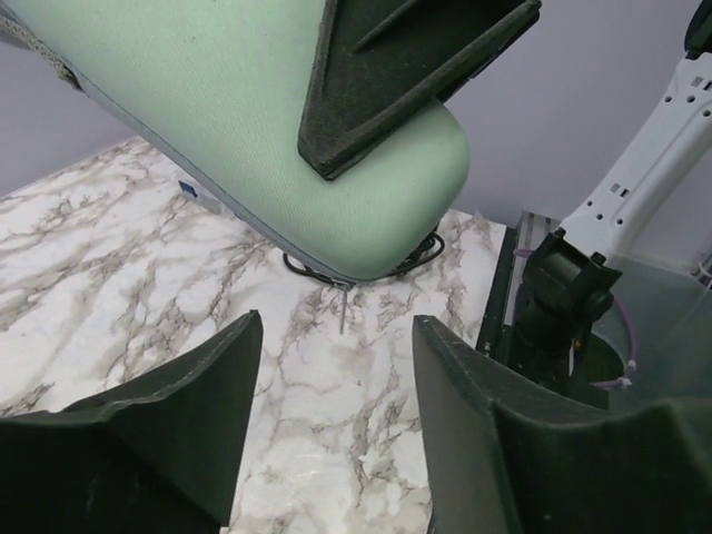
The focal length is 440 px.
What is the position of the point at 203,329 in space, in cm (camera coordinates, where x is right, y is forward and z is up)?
(-17.8, 49.6, -6.6)

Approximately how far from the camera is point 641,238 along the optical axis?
0.71m

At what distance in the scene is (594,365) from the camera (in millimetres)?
528

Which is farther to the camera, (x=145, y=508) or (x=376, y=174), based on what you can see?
(x=376, y=174)

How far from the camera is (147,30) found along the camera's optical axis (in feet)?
0.40

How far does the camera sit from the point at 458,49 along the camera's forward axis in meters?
0.13

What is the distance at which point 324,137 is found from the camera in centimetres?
12.6

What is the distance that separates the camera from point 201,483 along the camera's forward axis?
0.09 meters

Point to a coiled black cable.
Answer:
(423,250)

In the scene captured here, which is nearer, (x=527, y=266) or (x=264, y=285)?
(x=527, y=266)

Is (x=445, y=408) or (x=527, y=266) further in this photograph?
(x=527, y=266)

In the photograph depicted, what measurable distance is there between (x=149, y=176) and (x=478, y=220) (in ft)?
1.86

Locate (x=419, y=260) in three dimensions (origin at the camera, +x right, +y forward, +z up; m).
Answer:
(0.088, 0.631, 0.017)

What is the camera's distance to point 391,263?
141 mm

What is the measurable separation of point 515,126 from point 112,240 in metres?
0.63

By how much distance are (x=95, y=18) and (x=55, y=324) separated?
45.8cm

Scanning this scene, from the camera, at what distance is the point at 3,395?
40.6 centimetres

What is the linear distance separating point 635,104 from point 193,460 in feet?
2.45
